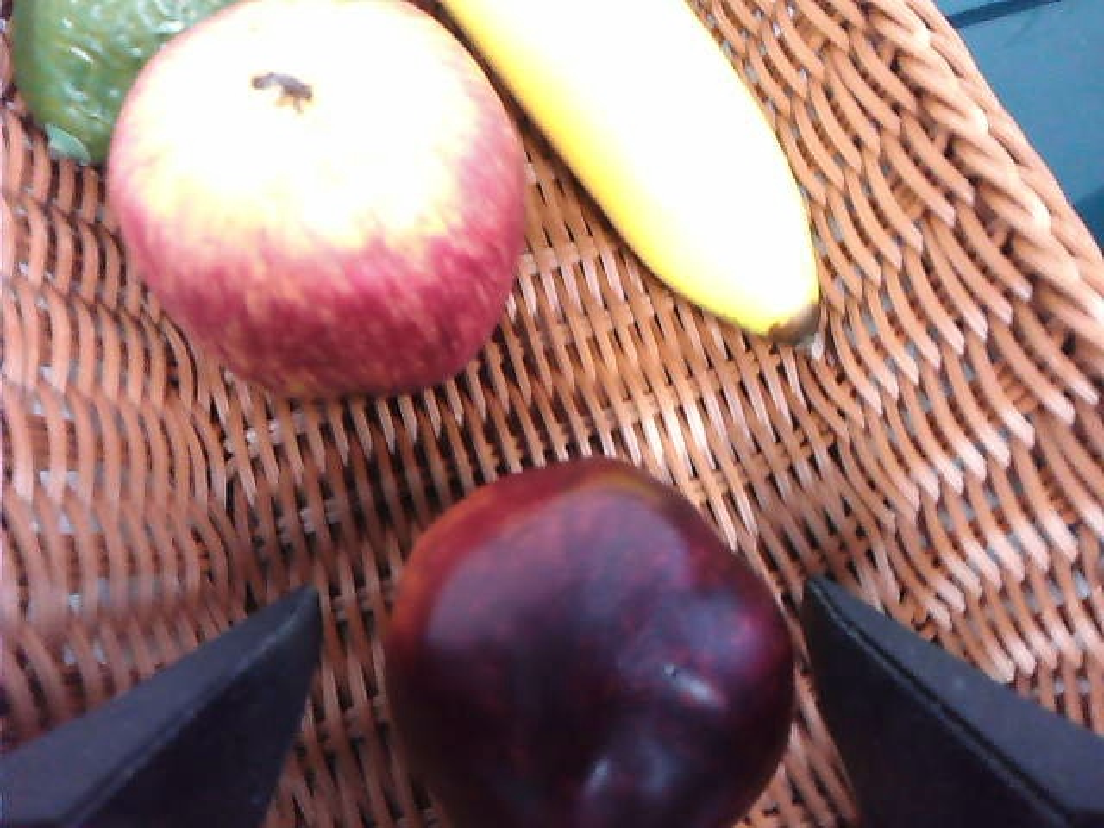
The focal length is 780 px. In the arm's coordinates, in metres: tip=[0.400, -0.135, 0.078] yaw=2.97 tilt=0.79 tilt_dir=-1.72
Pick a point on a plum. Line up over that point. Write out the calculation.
Plum: pixel (587, 649)
Going straight down, the gripper lands at: (571, 603)
Error right in the image ≈ 0.003 m
Error up in the image ≈ -0.010 m
Image right, in the arm's axes = (cos(yaw), sin(yaw)) = (cos(2.97), sin(2.97)) = (-0.985, 0.171)
Image up, in the arm's axes = (-sin(yaw), cos(yaw)) = (-0.171, -0.985)
Move = error right × image right + error up × image up = 0.003 × (-0.985, 0.171) + (-0.010) × (-0.171, -0.985) = (-0.001, 0.010) m
Target = tip + move = (0.400, -0.135) + (-0.001, 0.010) = (0.399, -0.125) m
Length of the move = √((-0.001)² + 0.010²) = 0.010 m
Lined up before the move (within 0.02 m)? 0.010 < 0.02, so yes
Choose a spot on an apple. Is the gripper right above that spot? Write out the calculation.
Apple: pixel (319, 190)
Going straight down, the gripper lands at: (571, 603)
Error right in the image ≈ -0.037 m
Error up in the image ≈ 0.057 m
Image right, in the arm's axes = (cos(yaw), sin(yaw)) = (cos(2.97), sin(2.97)) = (-0.985, 0.171)
Image up, in the arm's axes = (-sin(yaw), cos(yaw)) = (-0.171, -0.985)
Move = error right × image right + error up × image up = -0.037 × (-0.985, 0.171) + 0.057 × (-0.171, -0.985) = (0.027, -0.062) m
Target = tip + move = (0.400, -0.135) + (0.027, -0.062) = (0.427, -0.197) m
Length of the move = √(0.027² + (-0.062)²) = 0.068 m
Lined up (within 0.02 m)? 0.068 ≥ 0.02, so no
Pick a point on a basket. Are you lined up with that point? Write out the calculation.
Basket: pixel (968, 345)
Going straight down, the gripper lands at: (571, 603)
Error right in the image ≈ 0.074 m
Error up in the image ≈ 0.047 m
Image right, in the arm's axes = (cos(yaw), sin(yaw)) = (cos(2.97), sin(2.97)) = (-0.985, 0.171)
Image up, in the arm's axes = (-sin(yaw), cos(yaw)) = (-0.171, -0.985)
Move = error right × image right + error up × image up = 0.074 × (-0.985, 0.171) + 0.047 × (-0.171, -0.985) = (-0.081, -0.034) m
Target = tip + move = (0.400, -0.135) + (-0.081, -0.034) = (0.319, -0.169) m
Length of the move = √((-0.081)² + (-0.034)²) = 0.088 m
Lined up (within 0.02 m)? 0.088 ≥ 0.02, so no
